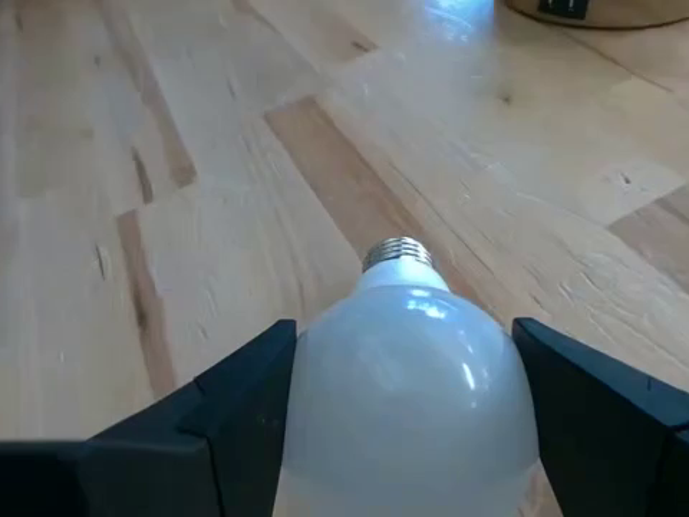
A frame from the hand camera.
greater camera distance (the spot at pixel (x=366, y=208), the spot at pixel (x=15, y=72)): spot at pixel (x=15, y=72)
greater camera distance (the spot at pixel (x=579, y=335), the spot at pixel (x=409, y=43)): spot at pixel (x=409, y=43)
greater camera distance (the spot at pixel (x=369, y=33), the spot at pixel (x=404, y=131)): spot at pixel (x=369, y=33)
range to the spot at pixel (x=606, y=173) (mm): 191
distance from the spot at pixel (x=579, y=335) to the spot at pixel (x=409, y=43) (mm): 208
